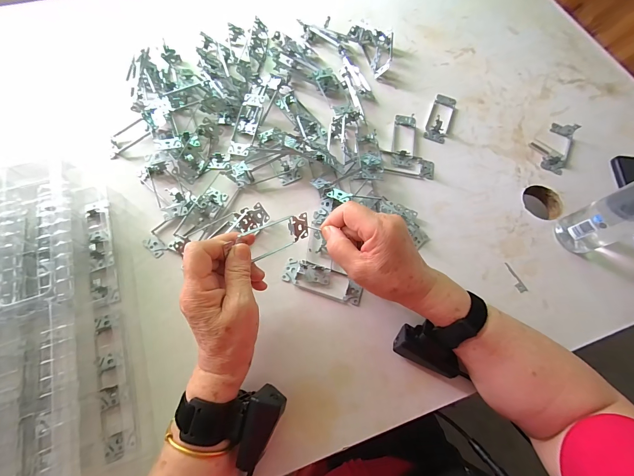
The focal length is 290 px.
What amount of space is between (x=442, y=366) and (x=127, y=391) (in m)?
0.355

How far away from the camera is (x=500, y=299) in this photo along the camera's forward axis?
1.262 ft

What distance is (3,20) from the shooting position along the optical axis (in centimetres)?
55.1

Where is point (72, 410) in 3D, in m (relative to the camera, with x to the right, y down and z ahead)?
(-0.245, 0.173, 0.288)

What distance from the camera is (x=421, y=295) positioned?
29.0cm

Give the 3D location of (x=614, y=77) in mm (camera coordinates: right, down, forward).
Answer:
(540, -292, 521)

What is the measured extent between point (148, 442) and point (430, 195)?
47.3cm

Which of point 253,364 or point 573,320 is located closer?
point 253,364

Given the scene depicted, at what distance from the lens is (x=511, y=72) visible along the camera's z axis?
544 millimetres

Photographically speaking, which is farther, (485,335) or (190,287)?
(485,335)

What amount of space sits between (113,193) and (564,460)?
0.606 metres

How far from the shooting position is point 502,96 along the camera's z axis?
518 mm

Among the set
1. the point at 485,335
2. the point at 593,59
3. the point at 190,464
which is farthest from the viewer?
the point at 593,59

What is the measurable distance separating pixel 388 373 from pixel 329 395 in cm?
7.5

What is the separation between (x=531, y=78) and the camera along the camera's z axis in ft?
1.754

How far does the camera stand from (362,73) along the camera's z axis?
0.526 m

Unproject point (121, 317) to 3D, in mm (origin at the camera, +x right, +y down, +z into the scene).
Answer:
(-242, 98, 355)

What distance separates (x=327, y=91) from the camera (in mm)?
510

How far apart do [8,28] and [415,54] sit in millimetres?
791

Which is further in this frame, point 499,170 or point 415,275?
point 499,170

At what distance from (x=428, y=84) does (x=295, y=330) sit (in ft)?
1.592

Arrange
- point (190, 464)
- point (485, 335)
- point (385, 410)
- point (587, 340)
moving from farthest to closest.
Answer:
point (587, 340) → point (385, 410) → point (485, 335) → point (190, 464)

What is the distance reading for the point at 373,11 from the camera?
58.5cm
